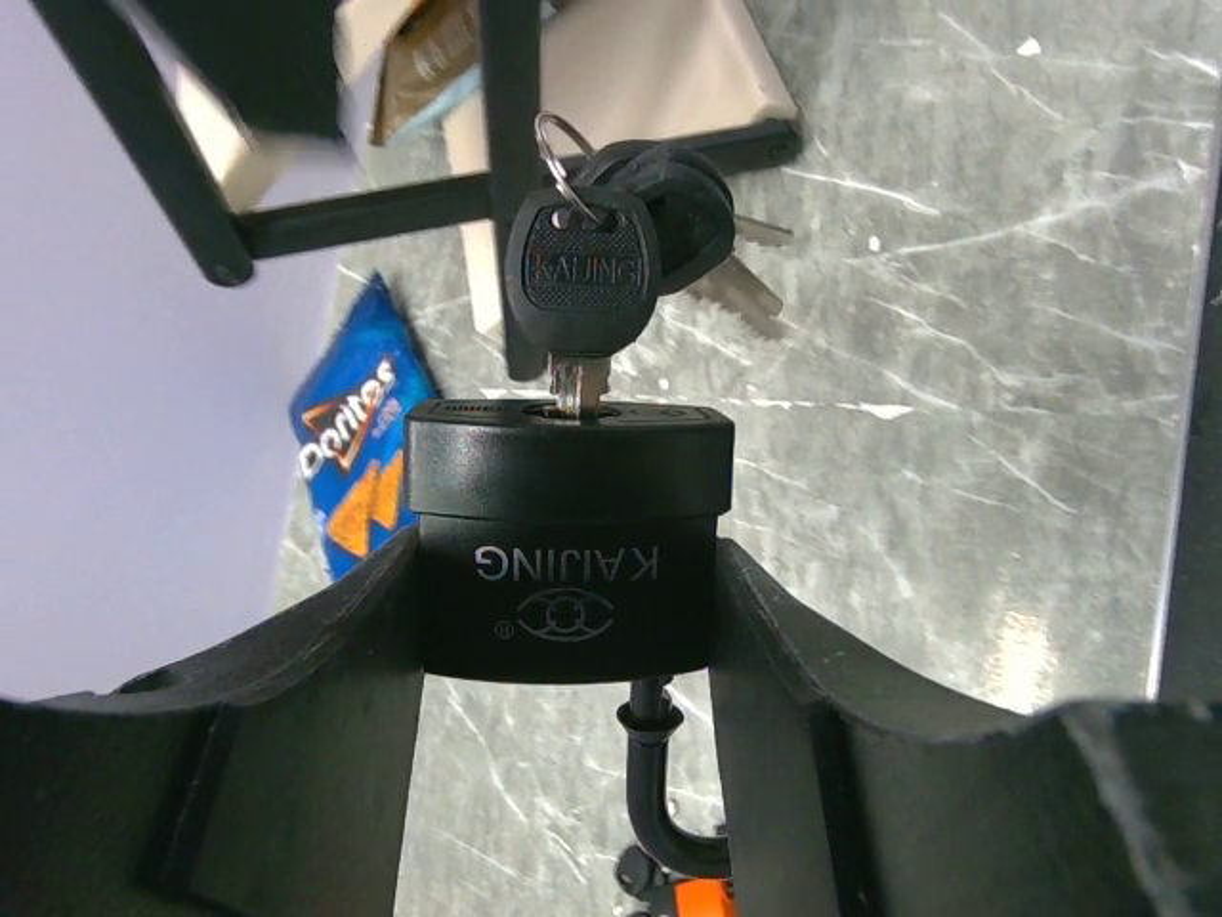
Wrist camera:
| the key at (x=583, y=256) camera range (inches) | 5.0 |
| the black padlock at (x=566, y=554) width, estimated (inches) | 2.0 |
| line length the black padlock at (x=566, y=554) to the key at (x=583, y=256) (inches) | 2.0 |
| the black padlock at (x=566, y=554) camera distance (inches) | 4.9 |
